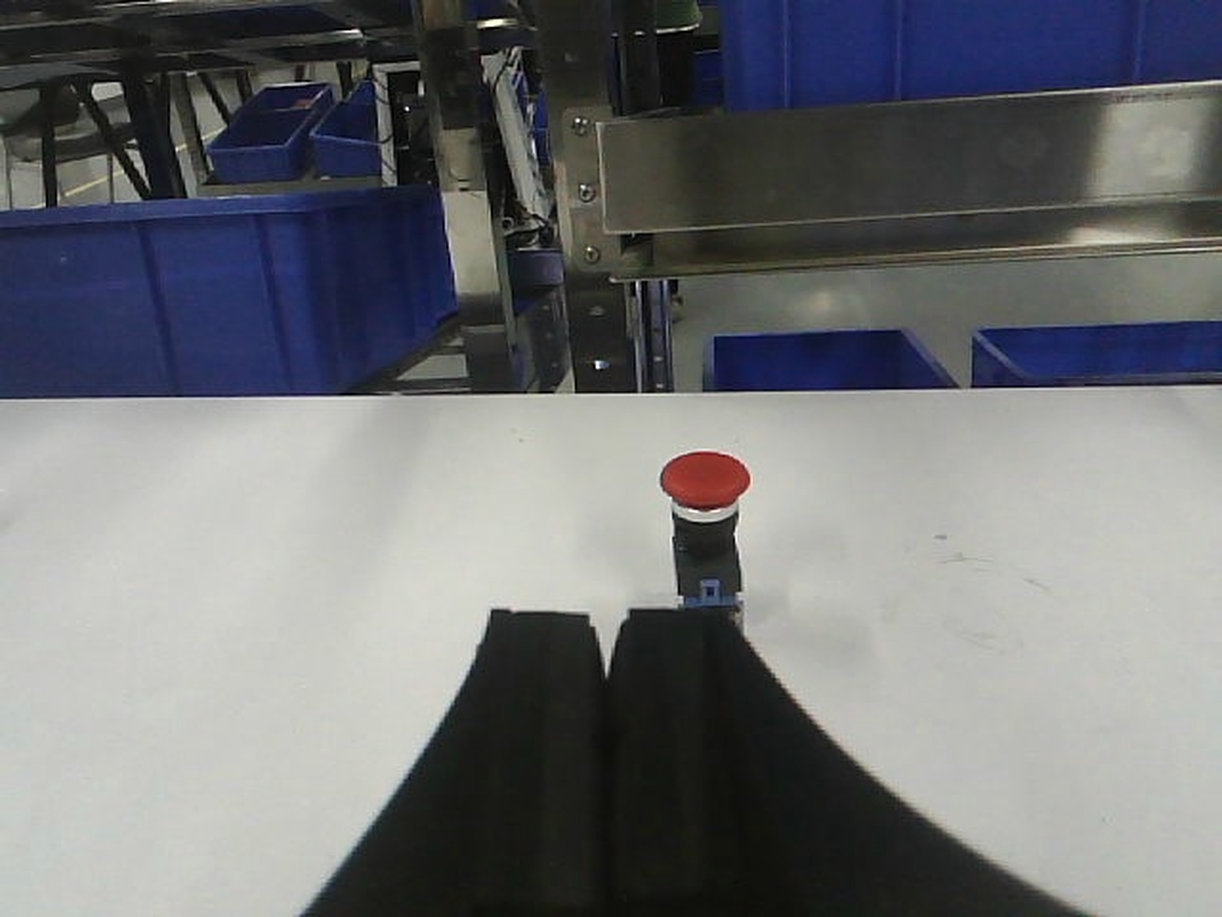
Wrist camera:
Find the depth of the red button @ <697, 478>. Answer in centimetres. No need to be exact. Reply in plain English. Relative to the camera, the red button @ <697, 478> sits at a depth of 40 centimetres.
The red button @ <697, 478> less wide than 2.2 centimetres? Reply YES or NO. NO
